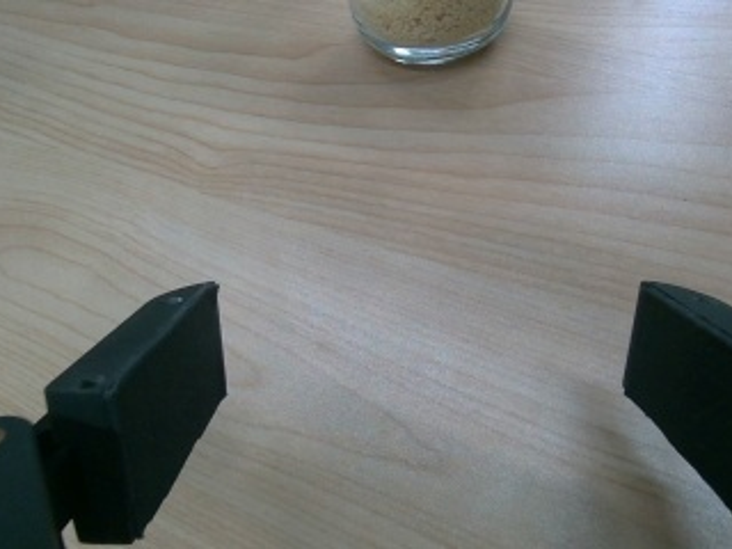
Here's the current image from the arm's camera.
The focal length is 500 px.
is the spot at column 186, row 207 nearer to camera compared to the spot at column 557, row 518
Nope.

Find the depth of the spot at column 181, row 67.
21 cm.

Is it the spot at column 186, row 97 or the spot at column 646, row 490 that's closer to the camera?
The spot at column 646, row 490.

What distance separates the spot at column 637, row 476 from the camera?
10 cm.

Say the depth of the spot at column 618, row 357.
11 cm.

